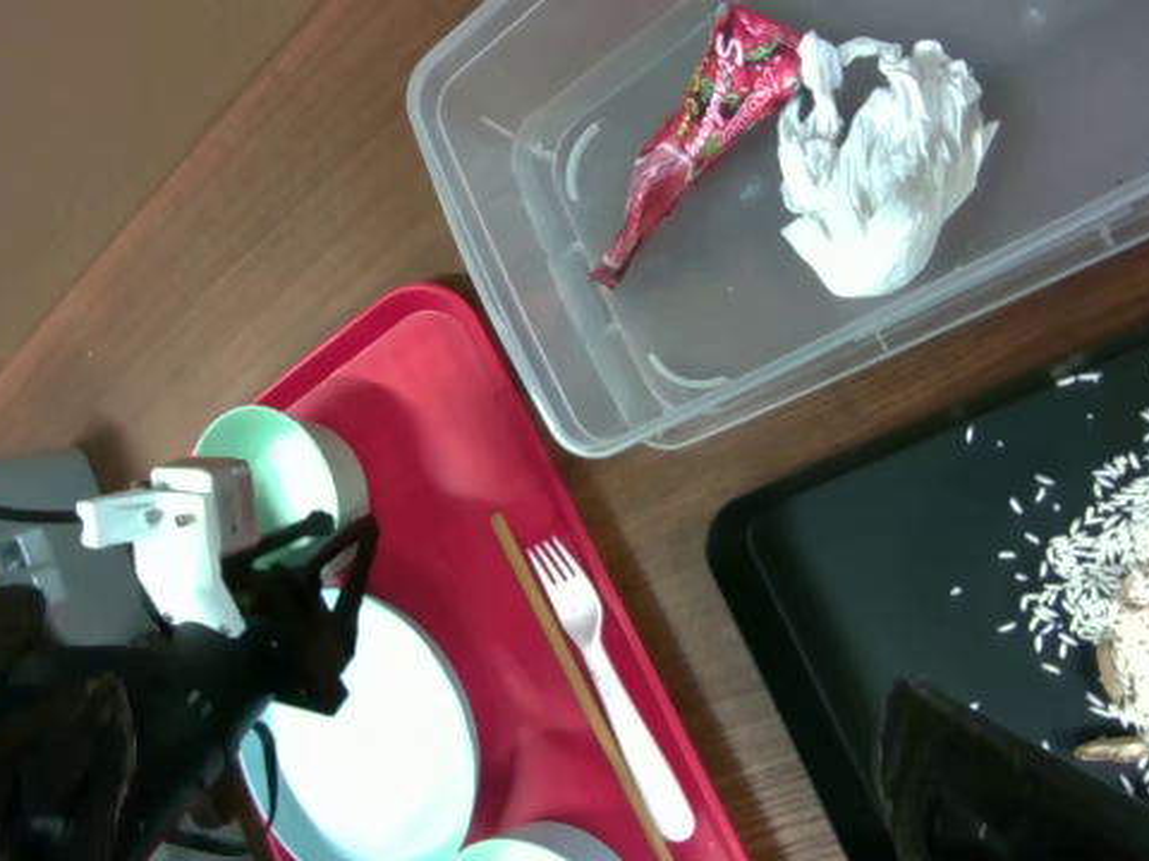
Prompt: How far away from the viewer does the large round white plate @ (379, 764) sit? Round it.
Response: 47 cm.

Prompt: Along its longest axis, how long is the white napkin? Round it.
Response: 10 cm, roughly.

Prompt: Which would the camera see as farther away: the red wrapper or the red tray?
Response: The red tray is further.

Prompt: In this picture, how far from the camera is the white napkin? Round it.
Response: About 30 cm.

